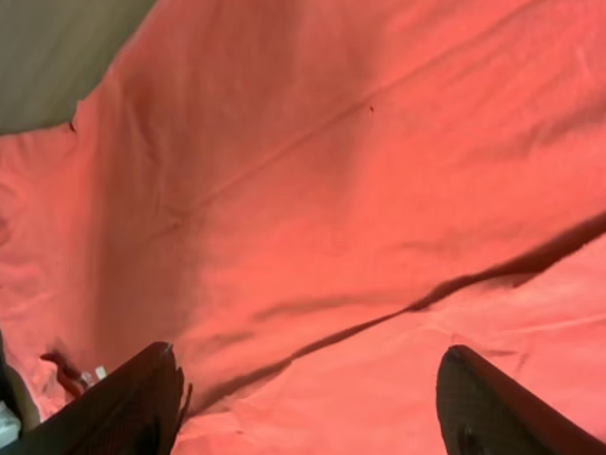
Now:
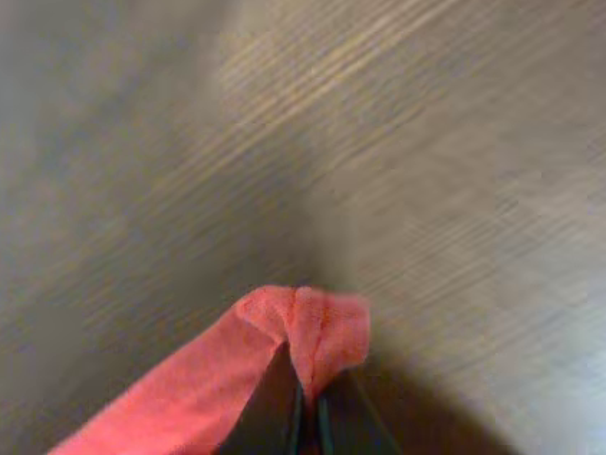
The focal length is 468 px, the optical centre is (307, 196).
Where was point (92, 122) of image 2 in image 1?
out of view
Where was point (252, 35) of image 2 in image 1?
out of view
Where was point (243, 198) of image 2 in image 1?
out of view
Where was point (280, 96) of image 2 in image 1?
out of view
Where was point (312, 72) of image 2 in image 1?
out of view
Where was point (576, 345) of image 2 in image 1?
out of view
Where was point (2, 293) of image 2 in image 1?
out of view
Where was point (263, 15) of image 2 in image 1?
out of view
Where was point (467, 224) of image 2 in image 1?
out of view
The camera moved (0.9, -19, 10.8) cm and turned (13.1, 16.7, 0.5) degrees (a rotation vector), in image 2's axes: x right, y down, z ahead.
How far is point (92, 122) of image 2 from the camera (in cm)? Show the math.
In image 1: out of view, so can't triangulate
Estimated depth ≈ 17.2 cm
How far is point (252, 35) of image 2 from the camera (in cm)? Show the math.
In image 1: out of view, so can't triangulate
Estimated depth ≈ 15.6 cm
